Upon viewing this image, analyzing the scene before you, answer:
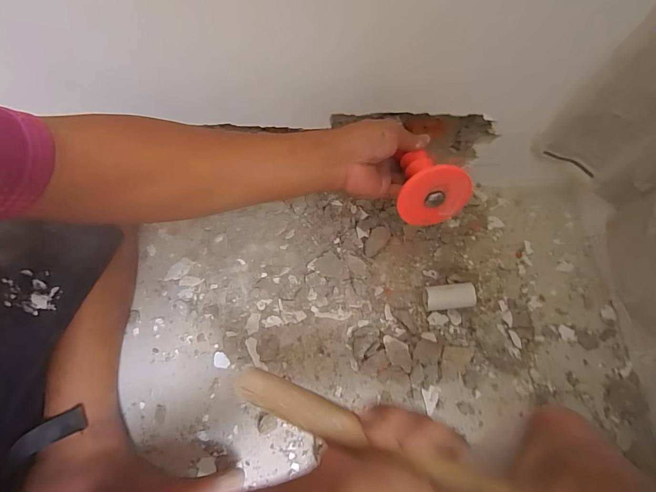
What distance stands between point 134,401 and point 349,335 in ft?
0.939

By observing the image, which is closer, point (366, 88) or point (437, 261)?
point (366, 88)

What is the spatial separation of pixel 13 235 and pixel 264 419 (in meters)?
0.364

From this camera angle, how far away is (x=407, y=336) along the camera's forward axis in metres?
0.487

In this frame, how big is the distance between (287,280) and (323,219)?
0.368 feet

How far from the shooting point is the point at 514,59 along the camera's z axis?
403 millimetres

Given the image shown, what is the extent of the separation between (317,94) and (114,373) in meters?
0.420

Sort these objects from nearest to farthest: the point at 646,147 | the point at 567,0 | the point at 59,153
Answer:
1. the point at 59,153
2. the point at 567,0
3. the point at 646,147

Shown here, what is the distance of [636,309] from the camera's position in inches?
16.72

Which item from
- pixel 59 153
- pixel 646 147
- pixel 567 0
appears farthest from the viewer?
pixel 646 147

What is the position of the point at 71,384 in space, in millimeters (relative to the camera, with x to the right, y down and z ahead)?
(-291, 157, 418)

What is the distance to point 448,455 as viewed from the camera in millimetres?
234

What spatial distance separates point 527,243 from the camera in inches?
21.42

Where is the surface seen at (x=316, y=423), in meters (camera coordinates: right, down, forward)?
(-0.008, 0.129, 0.268)

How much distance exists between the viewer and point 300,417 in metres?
0.276

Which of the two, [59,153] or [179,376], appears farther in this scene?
[179,376]

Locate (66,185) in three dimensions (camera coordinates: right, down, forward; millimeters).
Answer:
(-204, -47, 288)

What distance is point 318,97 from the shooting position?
454mm

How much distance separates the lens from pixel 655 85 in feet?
1.273

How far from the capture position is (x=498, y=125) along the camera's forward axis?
483 mm

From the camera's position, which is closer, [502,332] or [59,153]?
[59,153]

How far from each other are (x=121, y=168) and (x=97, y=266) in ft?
0.693

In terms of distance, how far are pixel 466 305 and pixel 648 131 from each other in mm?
285
